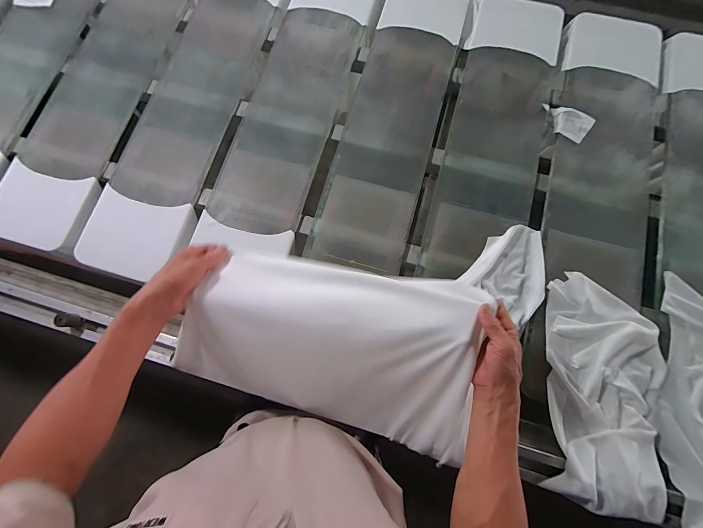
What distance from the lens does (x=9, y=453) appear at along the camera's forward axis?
0.988 ft

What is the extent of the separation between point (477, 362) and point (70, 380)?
0.50 meters

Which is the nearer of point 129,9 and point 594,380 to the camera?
point 594,380

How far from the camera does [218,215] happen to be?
0.63 meters

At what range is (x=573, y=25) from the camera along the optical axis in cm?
73.5

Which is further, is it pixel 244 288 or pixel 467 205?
pixel 467 205

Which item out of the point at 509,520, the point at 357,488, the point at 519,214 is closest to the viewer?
the point at 357,488

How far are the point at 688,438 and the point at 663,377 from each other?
9.7 cm

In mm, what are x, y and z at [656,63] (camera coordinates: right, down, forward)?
(700, -459, 691)

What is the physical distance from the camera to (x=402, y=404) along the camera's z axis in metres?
0.48

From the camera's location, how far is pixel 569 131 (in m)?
0.66

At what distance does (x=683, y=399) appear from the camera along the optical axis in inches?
20.90

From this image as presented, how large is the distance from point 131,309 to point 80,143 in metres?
0.54

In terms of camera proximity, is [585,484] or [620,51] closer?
[585,484]

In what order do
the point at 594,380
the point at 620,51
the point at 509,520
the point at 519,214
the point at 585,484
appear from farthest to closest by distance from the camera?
the point at 620,51
the point at 519,214
the point at 594,380
the point at 585,484
the point at 509,520

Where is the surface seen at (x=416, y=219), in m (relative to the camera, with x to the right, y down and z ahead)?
(0.151, -0.103, 0.701)

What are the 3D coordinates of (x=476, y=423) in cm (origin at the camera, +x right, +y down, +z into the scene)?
(17.0, 21.7, 41.0)

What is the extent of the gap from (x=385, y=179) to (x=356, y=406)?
1.446ft

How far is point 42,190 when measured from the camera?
0.67 m

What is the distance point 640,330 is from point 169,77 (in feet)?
3.60

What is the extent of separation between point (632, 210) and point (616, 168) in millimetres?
97

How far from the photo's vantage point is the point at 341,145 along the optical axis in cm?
66.3

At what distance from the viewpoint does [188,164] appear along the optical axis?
0.66 metres
